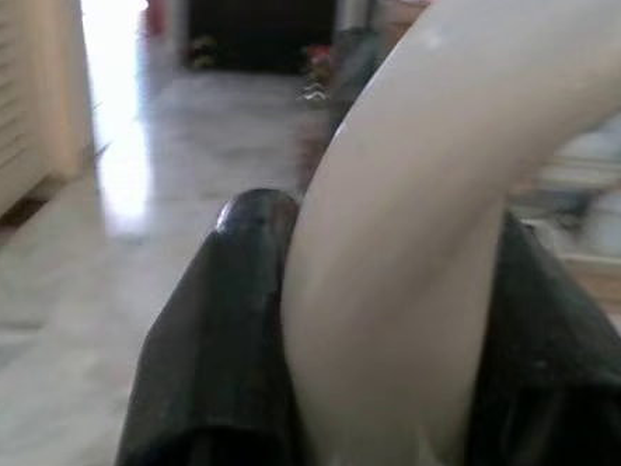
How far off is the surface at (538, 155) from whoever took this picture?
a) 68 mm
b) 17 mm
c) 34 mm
a
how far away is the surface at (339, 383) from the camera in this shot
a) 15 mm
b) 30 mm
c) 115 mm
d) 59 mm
d
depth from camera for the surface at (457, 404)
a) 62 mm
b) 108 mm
a
